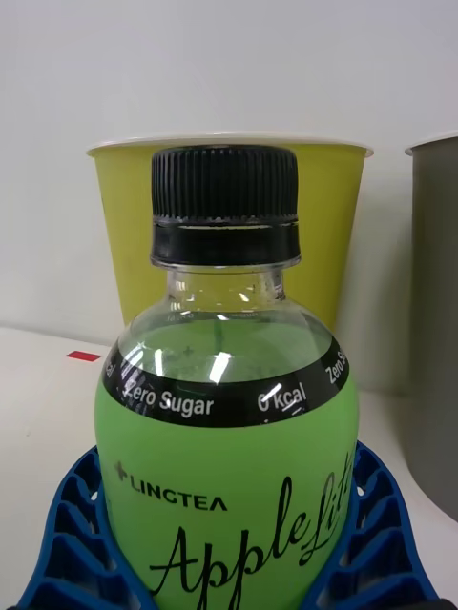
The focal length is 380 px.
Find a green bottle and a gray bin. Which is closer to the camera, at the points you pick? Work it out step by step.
Green bottle: pixel (226, 437), depth ~ 7.8 cm
Gray bin: pixel (431, 437), depth ~ 24.3 cm
Depths: 7.8 < 24.3
Closer to the camera: green bottle
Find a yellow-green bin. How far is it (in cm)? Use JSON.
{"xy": [329, 181], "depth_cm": 21.2}
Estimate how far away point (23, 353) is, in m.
0.490
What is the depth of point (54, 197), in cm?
46.8
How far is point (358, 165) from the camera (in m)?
0.227
